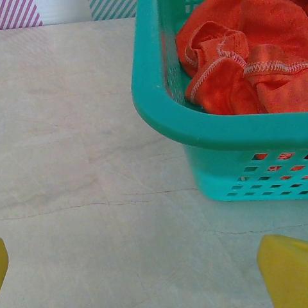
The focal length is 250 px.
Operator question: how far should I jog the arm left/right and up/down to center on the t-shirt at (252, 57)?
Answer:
Right by 88 millimeters, then up by 56 millimeters.
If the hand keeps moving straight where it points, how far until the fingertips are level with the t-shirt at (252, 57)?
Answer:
126 millimeters.
